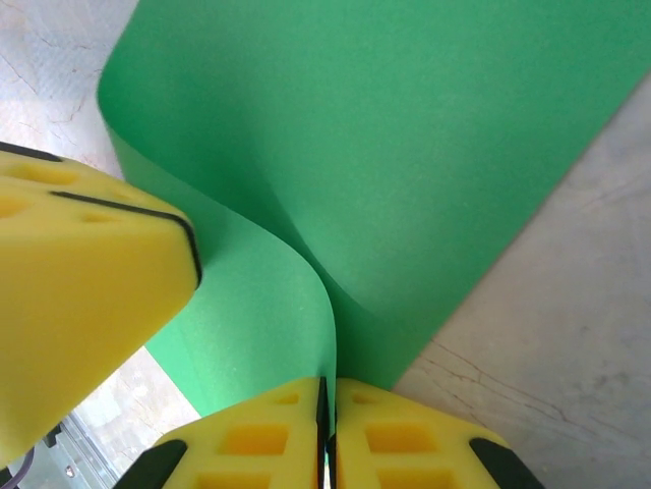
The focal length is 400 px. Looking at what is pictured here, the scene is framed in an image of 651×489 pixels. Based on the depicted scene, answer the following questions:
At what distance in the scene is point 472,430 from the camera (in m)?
0.065

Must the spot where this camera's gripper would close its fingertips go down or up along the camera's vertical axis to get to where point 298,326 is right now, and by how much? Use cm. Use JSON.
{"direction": "up", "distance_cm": 1.7}

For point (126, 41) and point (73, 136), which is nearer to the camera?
point (126, 41)

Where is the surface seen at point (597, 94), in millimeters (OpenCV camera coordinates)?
(33, -18, 47)

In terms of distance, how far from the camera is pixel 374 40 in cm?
6.2

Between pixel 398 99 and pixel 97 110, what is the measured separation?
106mm

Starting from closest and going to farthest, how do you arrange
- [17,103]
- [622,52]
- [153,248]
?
[622,52]
[153,248]
[17,103]

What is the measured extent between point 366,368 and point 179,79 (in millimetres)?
77

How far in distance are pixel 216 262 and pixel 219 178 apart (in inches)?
0.86

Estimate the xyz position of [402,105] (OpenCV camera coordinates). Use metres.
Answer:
(0.013, -0.022, 0.062)

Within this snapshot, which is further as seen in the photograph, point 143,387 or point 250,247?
point 143,387

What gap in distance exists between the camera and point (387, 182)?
0.068m

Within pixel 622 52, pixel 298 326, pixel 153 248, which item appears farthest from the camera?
pixel 298 326

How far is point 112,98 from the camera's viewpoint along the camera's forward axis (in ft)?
0.375

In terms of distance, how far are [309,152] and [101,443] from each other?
268mm

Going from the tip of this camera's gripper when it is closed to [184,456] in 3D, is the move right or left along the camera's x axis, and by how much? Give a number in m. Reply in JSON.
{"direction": "left", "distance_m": 0.022}

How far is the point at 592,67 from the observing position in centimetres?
4.6

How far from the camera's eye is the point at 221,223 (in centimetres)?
9.6

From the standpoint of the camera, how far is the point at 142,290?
0.065m

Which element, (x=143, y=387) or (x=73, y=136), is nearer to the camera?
(x=73, y=136)

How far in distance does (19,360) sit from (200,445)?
28 mm

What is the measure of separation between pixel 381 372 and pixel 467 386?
0.017 meters

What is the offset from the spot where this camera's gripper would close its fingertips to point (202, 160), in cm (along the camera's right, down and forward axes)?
(-3.0, -5.5, 0.2)

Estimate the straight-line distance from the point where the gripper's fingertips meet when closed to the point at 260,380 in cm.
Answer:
2.3

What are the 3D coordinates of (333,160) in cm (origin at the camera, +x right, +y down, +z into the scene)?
(0.2, -1.6, 7.3)

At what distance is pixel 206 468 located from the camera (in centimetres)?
5.6

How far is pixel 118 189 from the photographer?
0.079m
